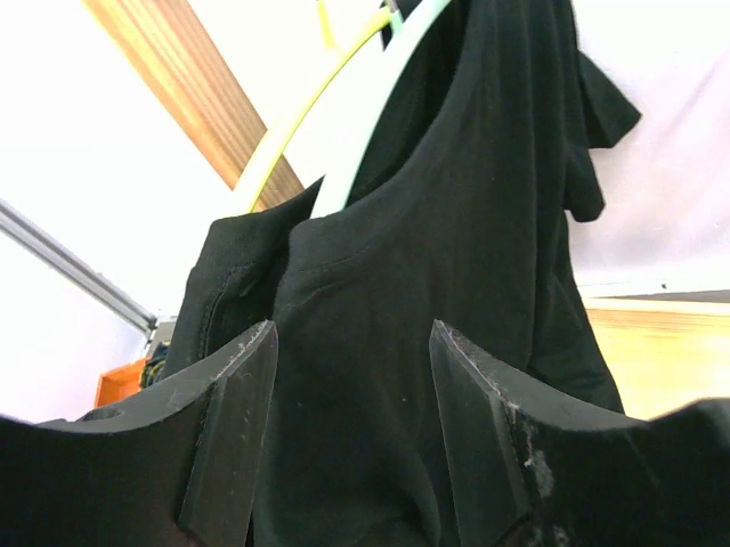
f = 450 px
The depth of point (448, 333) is thirteen centimetres.
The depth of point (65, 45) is forty-three centimetres.
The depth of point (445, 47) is twenty-three centimetres.
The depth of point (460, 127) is twenty-three centimetres.
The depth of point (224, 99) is twenty-five centimetres.
